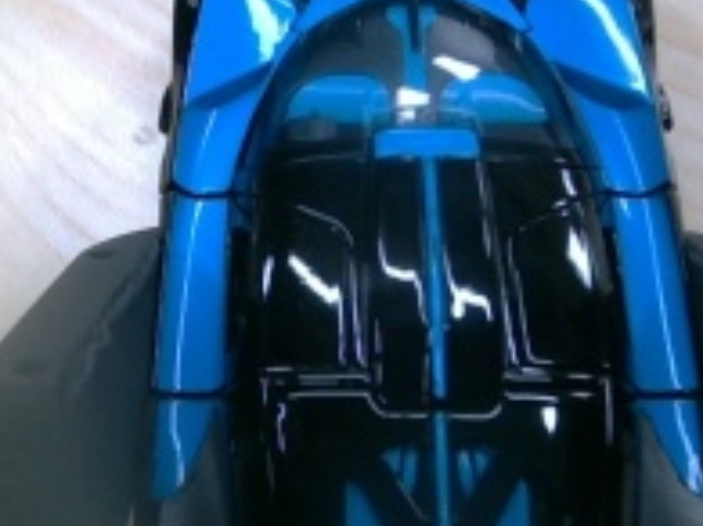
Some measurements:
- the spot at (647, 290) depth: 81 millimetres.
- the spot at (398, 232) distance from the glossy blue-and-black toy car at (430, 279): 6 millimetres.
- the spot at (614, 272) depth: 82 millimetres.
